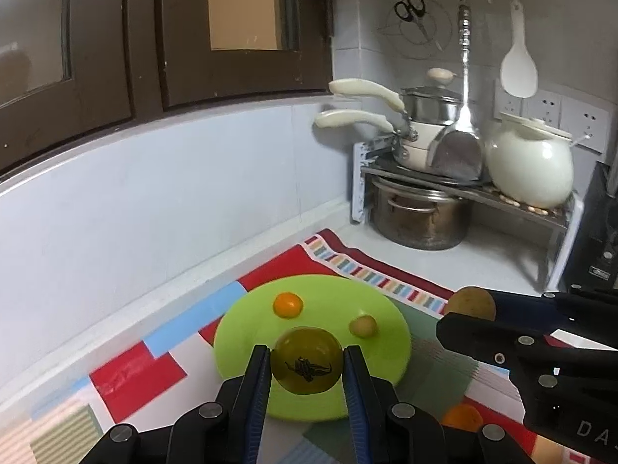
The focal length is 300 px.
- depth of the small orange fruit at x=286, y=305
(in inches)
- 14.4 in
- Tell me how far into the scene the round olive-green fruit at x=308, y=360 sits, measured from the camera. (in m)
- 0.109 m
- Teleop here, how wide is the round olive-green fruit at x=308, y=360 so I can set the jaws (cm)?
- 2.8 cm
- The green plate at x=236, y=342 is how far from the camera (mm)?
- 332 mm
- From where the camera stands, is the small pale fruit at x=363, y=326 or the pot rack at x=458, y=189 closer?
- the small pale fruit
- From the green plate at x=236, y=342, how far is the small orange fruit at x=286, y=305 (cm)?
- 7.6 cm
